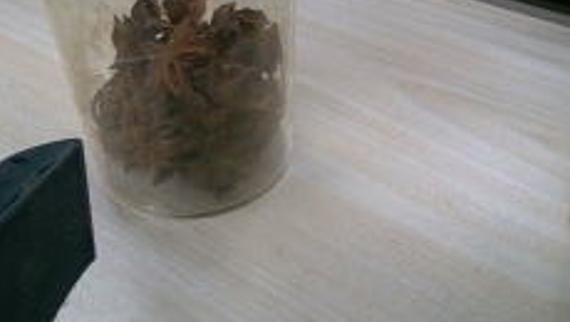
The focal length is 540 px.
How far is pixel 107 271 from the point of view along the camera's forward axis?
14.8 centimetres

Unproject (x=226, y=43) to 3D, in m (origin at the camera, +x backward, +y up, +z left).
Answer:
(-0.127, 0.028, 0.014)

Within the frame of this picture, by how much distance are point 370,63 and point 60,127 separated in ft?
0.396

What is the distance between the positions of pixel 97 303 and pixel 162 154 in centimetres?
4.2

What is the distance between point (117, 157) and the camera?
0.151 m

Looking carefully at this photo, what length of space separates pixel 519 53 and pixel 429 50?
0.037 metres

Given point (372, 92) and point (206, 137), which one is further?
point (372, 92)

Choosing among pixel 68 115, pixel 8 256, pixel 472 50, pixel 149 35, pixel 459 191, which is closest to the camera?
pixel 8 256

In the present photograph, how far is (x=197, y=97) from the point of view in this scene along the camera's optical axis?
13.4cm

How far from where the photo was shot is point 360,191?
0.168 m

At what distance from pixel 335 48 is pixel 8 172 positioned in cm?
16.8

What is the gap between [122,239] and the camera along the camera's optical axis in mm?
156

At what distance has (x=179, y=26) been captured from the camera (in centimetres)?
12.1

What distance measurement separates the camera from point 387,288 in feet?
0.475

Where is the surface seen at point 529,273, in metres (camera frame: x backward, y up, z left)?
(-0.148, -0.030, -0.066)

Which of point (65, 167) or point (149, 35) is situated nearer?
point (65, 167)

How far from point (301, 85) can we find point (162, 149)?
0.078m

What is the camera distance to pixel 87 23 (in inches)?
4.75

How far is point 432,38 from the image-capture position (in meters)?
0.231

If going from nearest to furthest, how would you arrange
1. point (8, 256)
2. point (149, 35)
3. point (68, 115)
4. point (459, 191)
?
point (8, 256)
point (149, 35)
point (459, 191)
point (68, 115)

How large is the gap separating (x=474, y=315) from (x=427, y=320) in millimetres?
12

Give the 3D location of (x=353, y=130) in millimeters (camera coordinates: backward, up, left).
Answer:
(-189, 11, -24)

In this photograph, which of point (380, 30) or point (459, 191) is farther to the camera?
point (380, 30)
